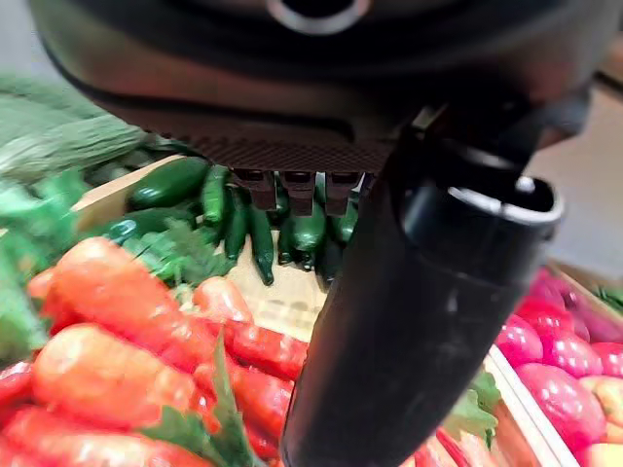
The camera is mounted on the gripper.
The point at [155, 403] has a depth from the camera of 138 millimeters.
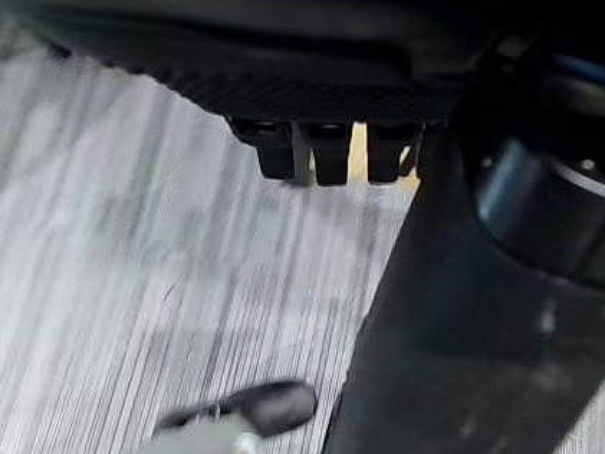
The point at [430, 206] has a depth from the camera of 59 millimeters.
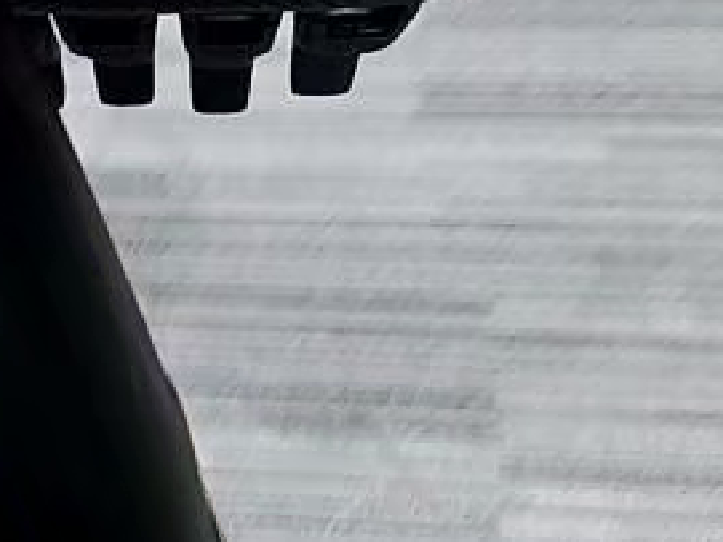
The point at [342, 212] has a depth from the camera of 658 millimeters.
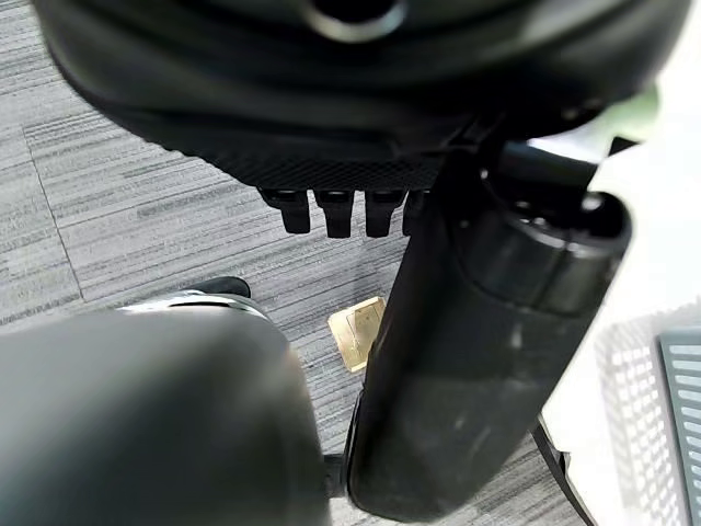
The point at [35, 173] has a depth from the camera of 547 millimeters.
